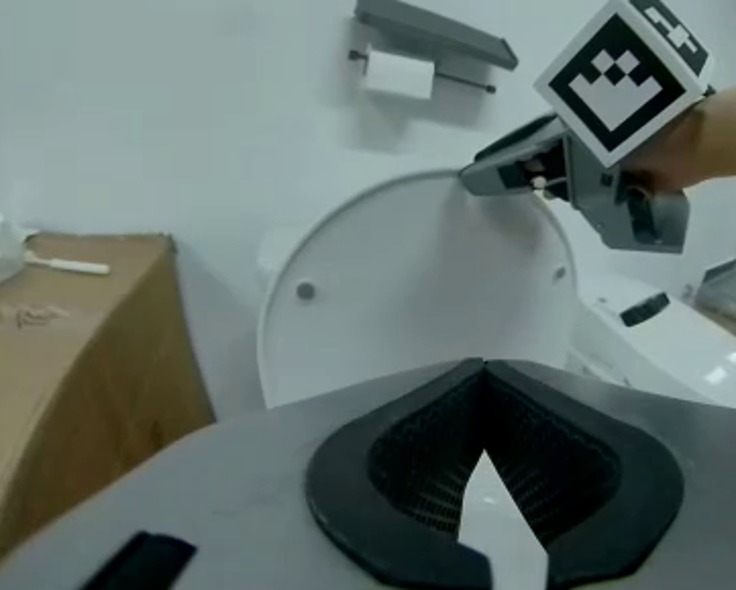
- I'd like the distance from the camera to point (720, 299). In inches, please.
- 40.4in
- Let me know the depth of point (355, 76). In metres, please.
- 0.443m
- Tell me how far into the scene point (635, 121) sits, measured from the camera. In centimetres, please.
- 9.2cm
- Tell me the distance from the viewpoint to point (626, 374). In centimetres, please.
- 52.9cm
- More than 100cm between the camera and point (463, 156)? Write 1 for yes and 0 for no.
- 0
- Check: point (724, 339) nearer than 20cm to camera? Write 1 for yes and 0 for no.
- 0
